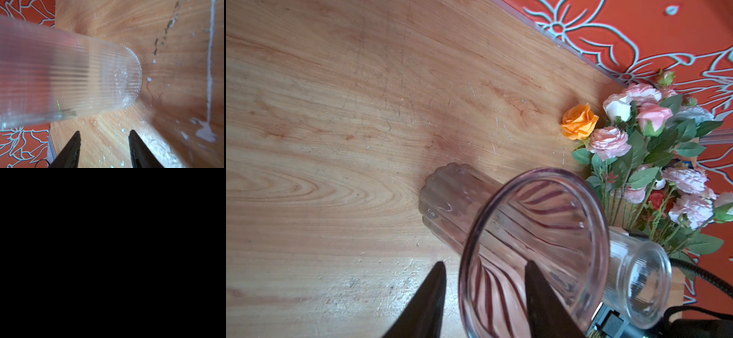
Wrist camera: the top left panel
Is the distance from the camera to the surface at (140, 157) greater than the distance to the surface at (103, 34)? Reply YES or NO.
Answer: NO
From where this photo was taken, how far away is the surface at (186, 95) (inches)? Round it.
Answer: 3
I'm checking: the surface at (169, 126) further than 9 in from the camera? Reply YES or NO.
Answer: NO
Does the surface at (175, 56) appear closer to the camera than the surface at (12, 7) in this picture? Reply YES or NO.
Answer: YES
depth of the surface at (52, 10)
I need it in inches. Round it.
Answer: 18
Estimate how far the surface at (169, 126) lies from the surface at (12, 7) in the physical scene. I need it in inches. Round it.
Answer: 26
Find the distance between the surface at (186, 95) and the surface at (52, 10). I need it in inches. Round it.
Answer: 26
